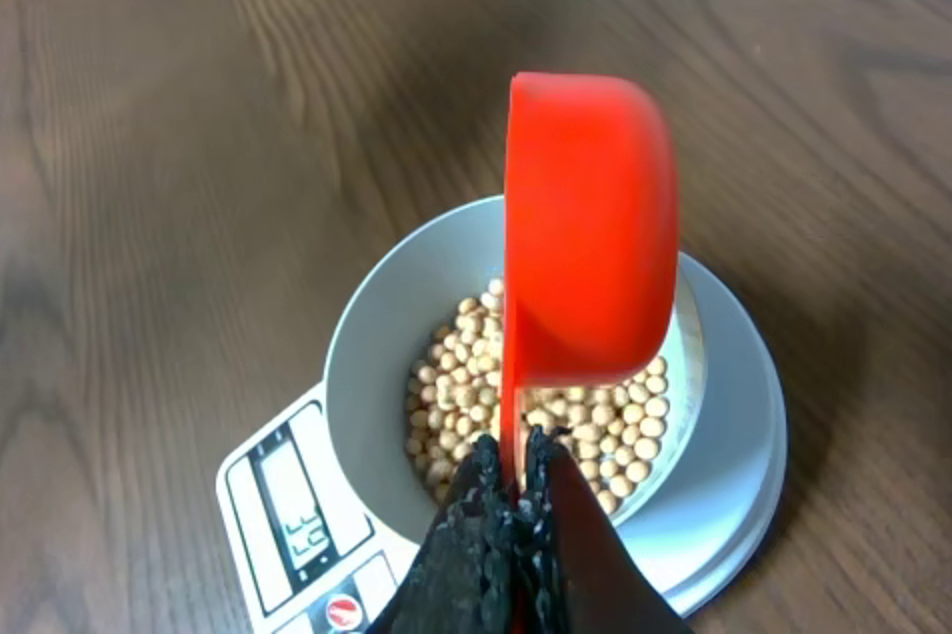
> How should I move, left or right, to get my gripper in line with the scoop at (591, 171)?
right
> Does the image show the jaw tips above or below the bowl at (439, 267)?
below
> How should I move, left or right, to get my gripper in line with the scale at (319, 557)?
left
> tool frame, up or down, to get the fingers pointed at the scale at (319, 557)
down
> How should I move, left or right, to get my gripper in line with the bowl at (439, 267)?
left
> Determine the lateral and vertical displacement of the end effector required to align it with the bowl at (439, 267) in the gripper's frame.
2.2cm to the left / 2.7cm down
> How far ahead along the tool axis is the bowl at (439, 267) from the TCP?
about 14.5cm
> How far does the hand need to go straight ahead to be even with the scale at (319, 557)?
about 10.9cm
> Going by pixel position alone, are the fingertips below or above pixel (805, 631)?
above
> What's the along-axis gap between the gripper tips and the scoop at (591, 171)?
about 2.7cm
